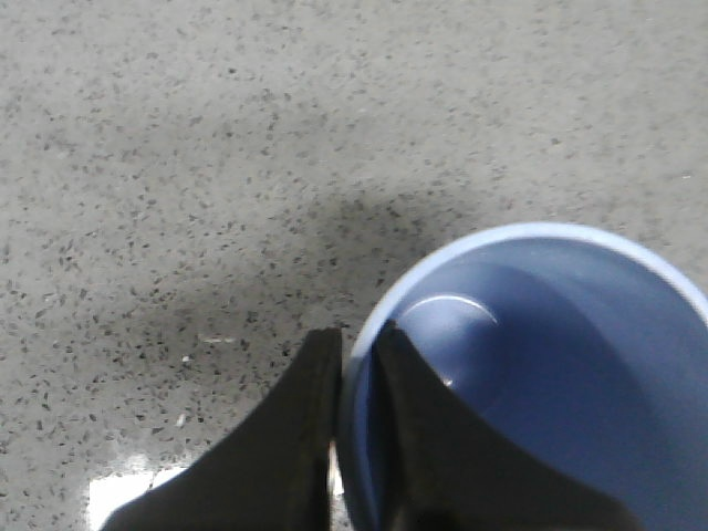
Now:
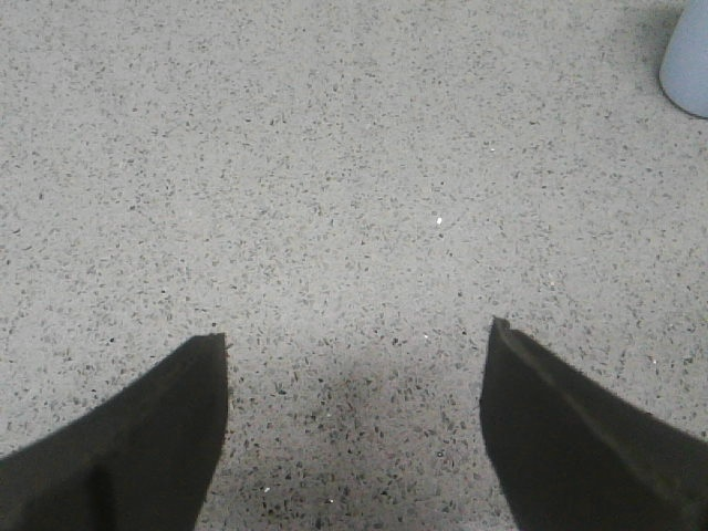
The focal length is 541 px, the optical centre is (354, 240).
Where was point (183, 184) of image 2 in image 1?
out of view
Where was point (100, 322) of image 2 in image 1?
out of view
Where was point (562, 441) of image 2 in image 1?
on the gripper
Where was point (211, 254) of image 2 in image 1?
out of view
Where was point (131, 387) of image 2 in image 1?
on the gripper
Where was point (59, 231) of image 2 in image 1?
out of view
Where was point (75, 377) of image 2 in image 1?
out of view
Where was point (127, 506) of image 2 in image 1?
on the gripper
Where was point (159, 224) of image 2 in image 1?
out of view
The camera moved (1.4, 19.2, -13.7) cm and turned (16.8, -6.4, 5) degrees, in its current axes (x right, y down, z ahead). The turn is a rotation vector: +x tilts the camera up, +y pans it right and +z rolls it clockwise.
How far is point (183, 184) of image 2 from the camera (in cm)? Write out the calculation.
In image 1: out of view, so can't triangulate
Depth by eye ≈ 29.1 cm
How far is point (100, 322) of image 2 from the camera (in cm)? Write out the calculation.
In image 1: out of view, so can't triangulate
Depth by eye ≈ 25.6 cm
